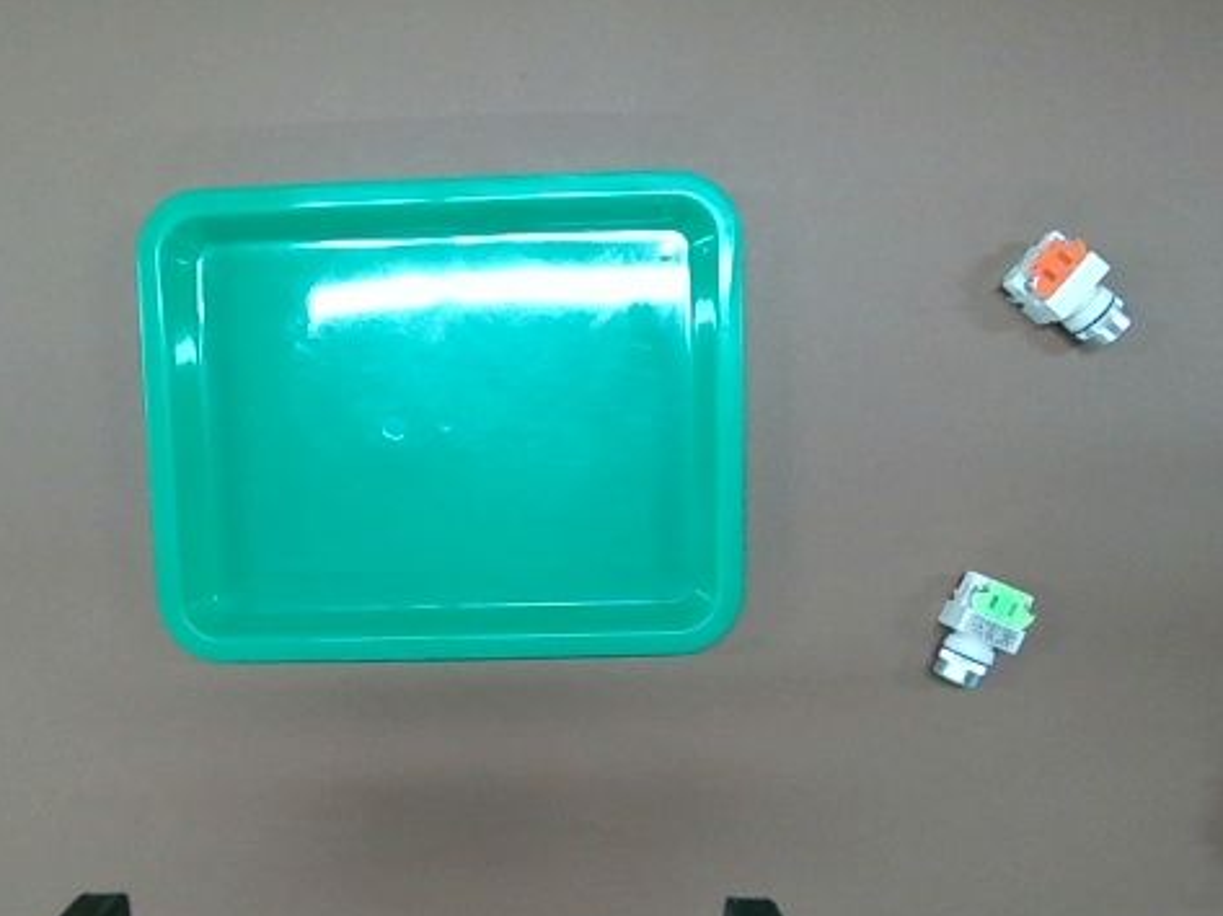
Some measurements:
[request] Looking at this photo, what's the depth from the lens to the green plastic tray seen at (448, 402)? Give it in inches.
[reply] 22.8 inches
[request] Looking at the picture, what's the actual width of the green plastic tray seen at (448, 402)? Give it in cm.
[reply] 32.6 centimetres
